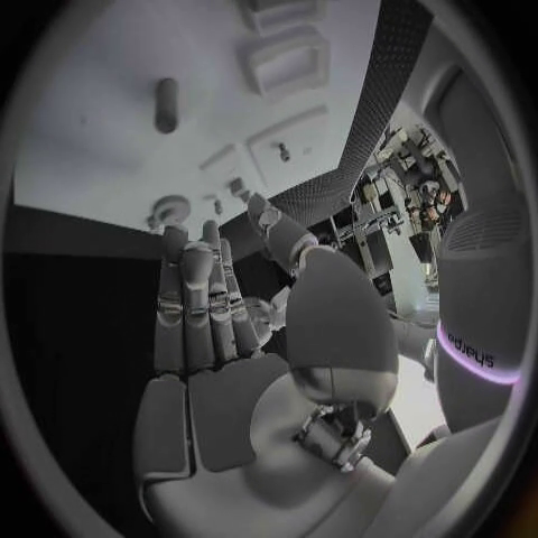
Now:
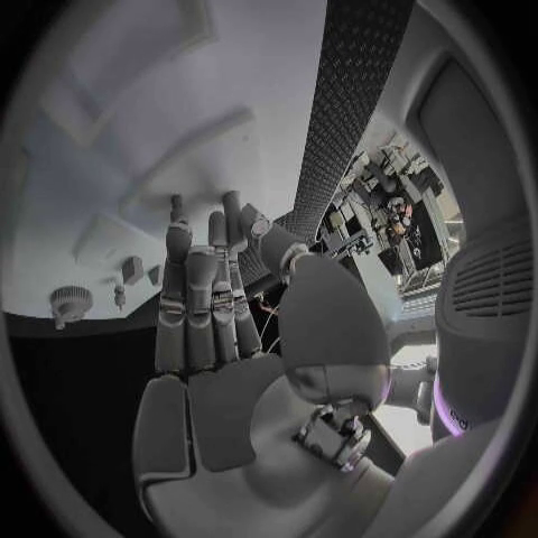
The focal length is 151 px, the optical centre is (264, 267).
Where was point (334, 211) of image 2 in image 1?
[368, 183]
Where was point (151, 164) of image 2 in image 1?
[276, 122]
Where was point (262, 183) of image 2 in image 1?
[323, 145]
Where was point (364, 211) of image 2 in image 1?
[399, 189]
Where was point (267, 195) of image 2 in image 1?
[324, 153]
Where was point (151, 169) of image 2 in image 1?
[275, 125]
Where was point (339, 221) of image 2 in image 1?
[372, 194]
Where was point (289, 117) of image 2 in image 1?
[344, 110]
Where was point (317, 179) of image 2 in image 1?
[357, 146]
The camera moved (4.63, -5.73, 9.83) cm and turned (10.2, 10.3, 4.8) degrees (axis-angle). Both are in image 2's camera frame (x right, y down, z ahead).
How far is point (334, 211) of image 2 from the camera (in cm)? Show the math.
Same point in image 1: (368, 183)
Lens distortion: too large to triangulate
Depth: about 132.8 cm
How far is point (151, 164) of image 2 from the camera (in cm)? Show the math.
Same point in image 1: (276, 122)
Lens distortion: too large to triangulate
Depth: about 7.1 cm
